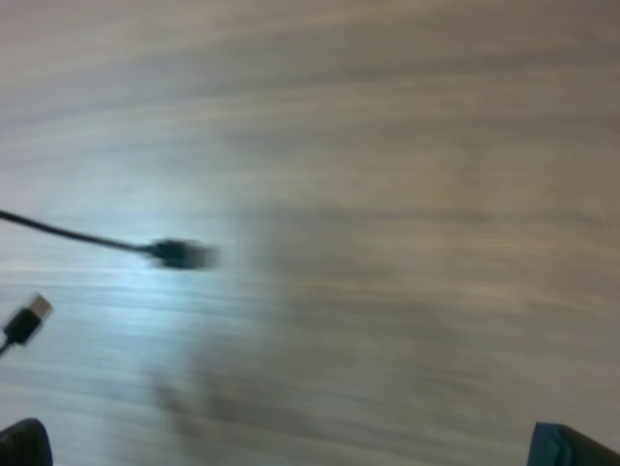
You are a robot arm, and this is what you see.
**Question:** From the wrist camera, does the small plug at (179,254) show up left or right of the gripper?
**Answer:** left

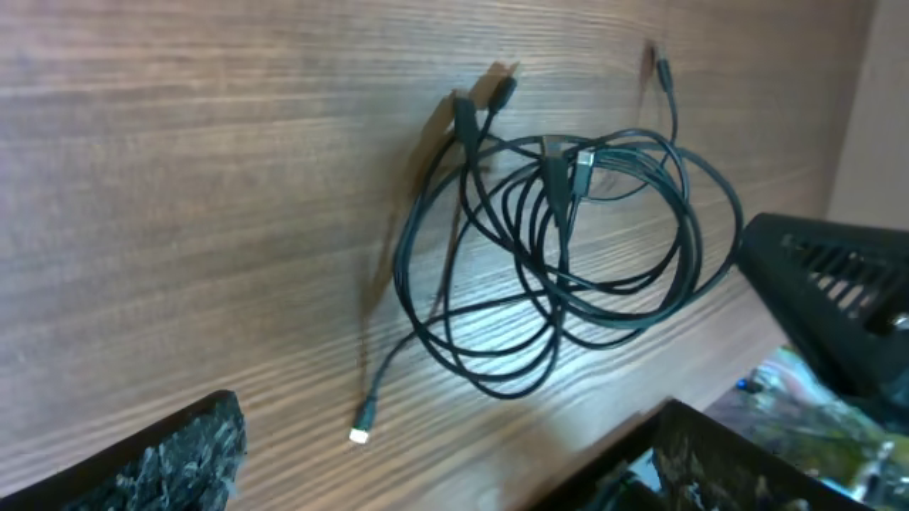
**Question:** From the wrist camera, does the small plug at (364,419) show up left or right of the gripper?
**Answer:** left

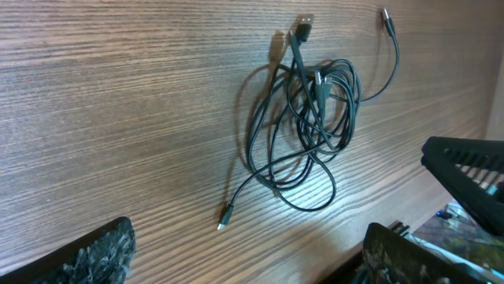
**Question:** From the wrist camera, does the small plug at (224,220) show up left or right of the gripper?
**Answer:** left

